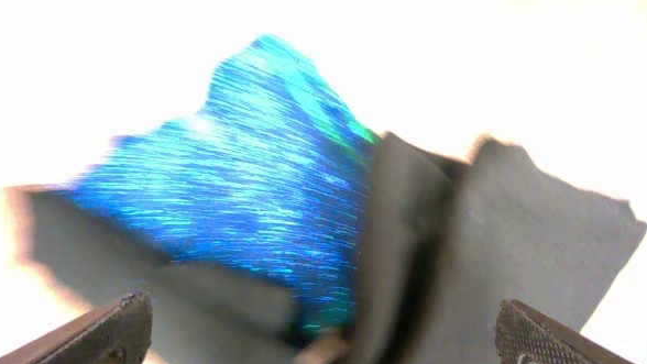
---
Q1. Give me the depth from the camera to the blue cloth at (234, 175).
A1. 265 millimetres.

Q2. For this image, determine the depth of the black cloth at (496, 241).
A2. 267 millimetres.

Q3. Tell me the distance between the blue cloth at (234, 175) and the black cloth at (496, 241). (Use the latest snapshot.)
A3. 203 millimetres.

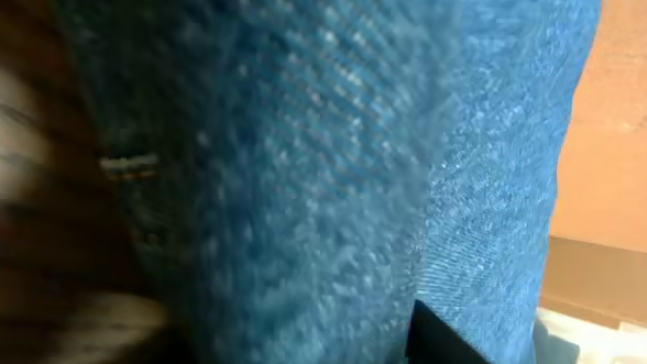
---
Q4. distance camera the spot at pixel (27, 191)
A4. 60 millimetres.

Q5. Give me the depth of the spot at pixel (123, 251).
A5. 74 millimetres.

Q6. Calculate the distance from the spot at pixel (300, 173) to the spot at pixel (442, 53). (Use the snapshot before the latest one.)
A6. 136 millimetres.

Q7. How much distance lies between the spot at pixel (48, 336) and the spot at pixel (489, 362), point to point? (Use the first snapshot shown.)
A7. 280 millimetres.

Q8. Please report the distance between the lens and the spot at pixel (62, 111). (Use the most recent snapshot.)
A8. 61 millimetres.

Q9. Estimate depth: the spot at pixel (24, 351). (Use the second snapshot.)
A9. 64 millimetres.

